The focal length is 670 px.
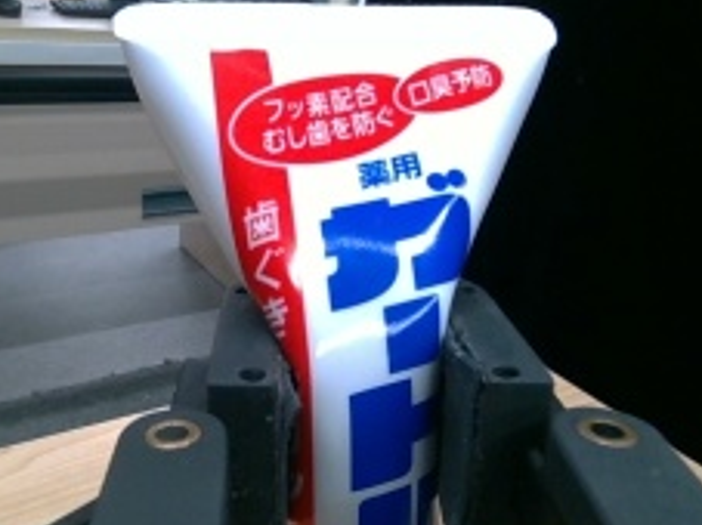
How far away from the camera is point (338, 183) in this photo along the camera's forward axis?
8.1 centimetres

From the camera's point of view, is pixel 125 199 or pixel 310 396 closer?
pixel 310 396

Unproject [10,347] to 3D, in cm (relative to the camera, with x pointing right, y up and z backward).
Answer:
(-79.8, -19.9, -148.9)

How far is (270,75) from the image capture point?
0.079 metres

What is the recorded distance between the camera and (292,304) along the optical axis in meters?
0.083

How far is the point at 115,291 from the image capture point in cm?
180.7

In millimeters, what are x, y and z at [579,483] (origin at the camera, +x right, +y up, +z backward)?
(22, -21, -66)

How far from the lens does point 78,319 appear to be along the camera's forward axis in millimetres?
1646

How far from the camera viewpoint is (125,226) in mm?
1409

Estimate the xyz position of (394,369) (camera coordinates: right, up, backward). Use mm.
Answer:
(5, -14, -86)

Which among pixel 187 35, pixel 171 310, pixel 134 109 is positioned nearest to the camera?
pixel 187 35

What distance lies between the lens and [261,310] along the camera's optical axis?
9.1 centimetres

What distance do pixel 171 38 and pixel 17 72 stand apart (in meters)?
1.262

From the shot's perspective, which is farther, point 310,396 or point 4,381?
point 4,381

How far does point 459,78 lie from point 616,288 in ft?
3.341

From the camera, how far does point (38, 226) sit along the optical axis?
129.9 centimetres

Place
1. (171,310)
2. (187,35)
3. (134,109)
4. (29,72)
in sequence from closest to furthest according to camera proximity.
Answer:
(187,35), (29,72), (134,109), (171,310)

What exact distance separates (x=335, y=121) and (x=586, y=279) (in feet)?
3.463

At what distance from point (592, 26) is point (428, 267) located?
1039mm

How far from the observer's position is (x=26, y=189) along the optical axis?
4.119ft

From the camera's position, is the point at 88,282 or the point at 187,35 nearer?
the point at 187,35

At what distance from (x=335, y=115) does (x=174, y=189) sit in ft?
4.677

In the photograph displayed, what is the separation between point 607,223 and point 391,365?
101.2 centimetres
